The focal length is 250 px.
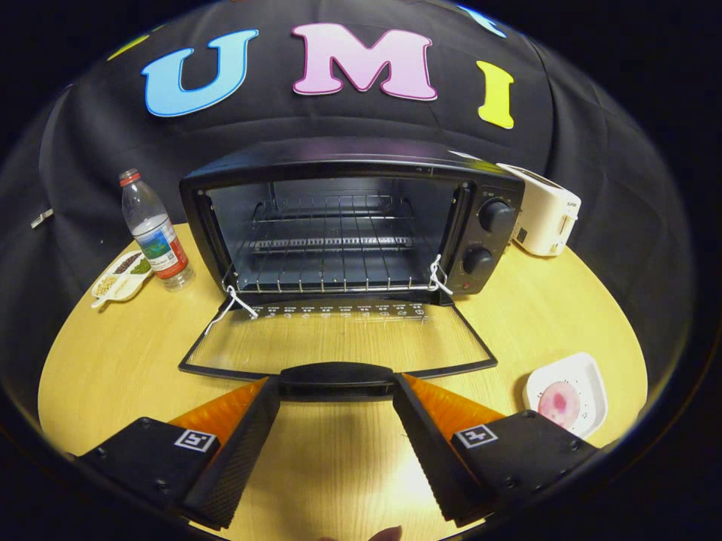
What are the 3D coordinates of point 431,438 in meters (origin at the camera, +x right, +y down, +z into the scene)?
(0.031, 0.078, 0.076)

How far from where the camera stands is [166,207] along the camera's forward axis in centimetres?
51.2

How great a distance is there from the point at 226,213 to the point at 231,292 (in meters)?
0.107

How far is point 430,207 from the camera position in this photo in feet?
0.989

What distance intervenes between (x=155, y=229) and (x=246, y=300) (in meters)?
0.177

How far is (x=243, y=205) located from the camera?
0.960ft

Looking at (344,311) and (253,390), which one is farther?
(344,311)

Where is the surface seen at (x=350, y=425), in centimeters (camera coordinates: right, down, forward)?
(-0.6, 16.4, 18.5)

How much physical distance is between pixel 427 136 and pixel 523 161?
0.400 meters

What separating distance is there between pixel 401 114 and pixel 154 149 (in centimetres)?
64.4

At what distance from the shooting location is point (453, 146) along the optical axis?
1.885ft

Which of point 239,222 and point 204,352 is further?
point 239,222

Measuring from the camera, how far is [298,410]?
19.4cm

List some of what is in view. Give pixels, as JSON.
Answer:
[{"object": "glass door", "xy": [338, 339]}, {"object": "white square plate", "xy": [583, 373]}, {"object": "round yellow wooden table", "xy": [332, 466]}, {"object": "black toaster oven", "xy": [347, 226]}, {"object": "clear plastic bottle", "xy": [155, 232]}]

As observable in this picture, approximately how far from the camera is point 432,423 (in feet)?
0.281

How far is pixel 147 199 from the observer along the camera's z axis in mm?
221

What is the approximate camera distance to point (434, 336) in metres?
0.270

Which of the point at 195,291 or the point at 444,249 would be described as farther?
the point at 195,291
